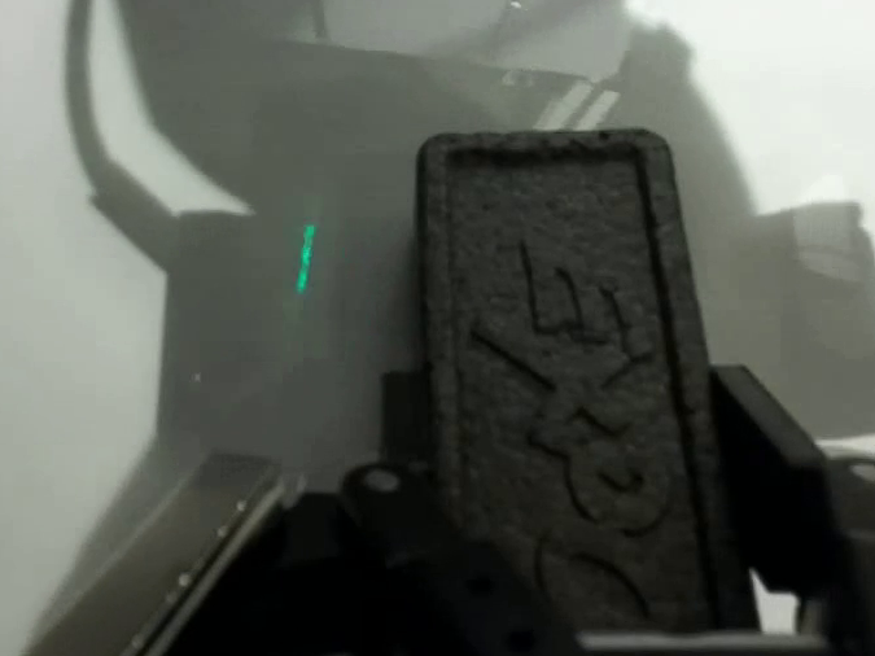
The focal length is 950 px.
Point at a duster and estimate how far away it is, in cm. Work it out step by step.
Pixel: (556, 266)
Edge pixels: (432, 411), (706, 360)
Size in pixels = √((706 - 432)² + (411 - 360)²) = 279 px
Actual size ≈ 4.3 cm
Depth = focal length × actual size / size in pixels = 950 × 4.3 / 279 = 14.6 cm
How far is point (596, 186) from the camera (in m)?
0.161
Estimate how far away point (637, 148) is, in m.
0.163
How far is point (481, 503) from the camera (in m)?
0.138
